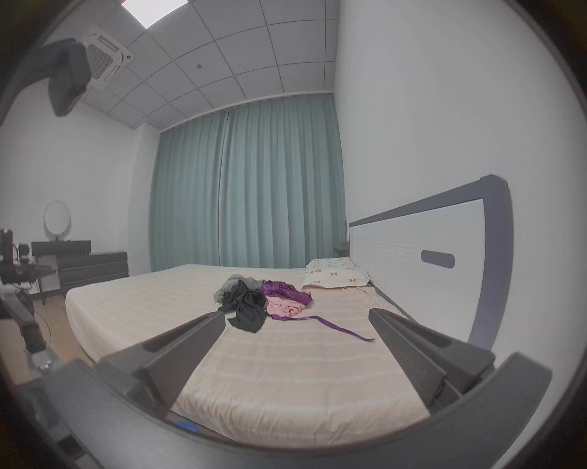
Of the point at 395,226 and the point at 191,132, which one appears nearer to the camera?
the point at 395,226

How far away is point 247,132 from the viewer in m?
2.04

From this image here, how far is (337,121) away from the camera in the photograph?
1877mm

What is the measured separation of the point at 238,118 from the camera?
6.774 ft

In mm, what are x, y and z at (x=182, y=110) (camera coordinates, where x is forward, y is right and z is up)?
(1911, -1884, 2128)

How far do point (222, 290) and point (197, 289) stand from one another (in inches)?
11.90

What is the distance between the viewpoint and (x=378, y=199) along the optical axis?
2.818 ft

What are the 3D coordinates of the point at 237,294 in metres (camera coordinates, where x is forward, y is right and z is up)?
(0.752, -0.284, -0.304)

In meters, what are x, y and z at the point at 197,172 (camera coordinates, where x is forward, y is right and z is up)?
(2.142, -1.484, 0.974)

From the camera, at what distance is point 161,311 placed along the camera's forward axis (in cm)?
57.3

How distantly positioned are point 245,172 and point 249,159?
0.607 ft

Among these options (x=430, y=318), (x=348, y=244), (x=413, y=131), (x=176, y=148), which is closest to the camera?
(x=430, y=318)

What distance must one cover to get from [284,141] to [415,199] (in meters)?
1.96

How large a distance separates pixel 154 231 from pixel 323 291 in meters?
3.01

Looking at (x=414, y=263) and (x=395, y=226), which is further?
(x=395, y=226)

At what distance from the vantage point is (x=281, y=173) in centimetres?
197.8

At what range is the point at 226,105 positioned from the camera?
2.05 metres

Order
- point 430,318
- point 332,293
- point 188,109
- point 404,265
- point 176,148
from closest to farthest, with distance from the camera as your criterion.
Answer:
point 430,318, point 404,265, point 332,293, point 188,109, point 176,148

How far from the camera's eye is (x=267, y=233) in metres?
2.01

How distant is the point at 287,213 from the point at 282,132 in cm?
116.9

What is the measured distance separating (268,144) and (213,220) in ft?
4.33

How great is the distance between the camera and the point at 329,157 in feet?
6.24

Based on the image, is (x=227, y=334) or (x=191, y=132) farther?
(x=191, y=132)
